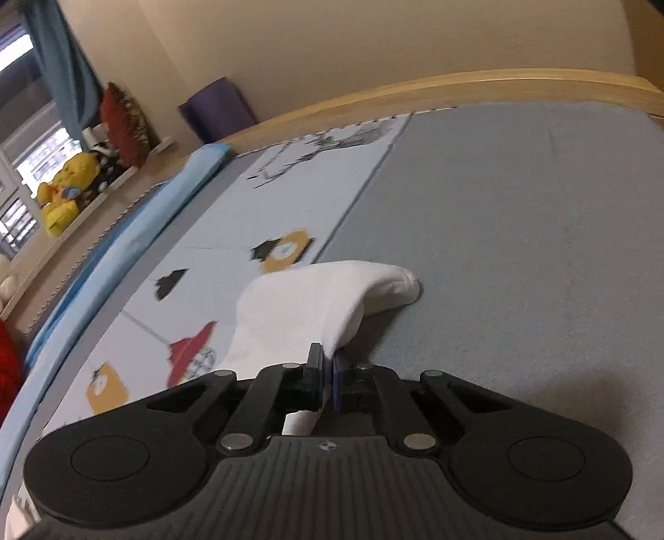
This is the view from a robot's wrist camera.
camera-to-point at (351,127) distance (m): 0.487
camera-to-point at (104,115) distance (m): 0.925
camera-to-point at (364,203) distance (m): 0.301
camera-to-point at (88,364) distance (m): 0.344
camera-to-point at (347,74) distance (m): 0.801
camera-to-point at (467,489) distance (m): 0.041
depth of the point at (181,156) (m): 1.168
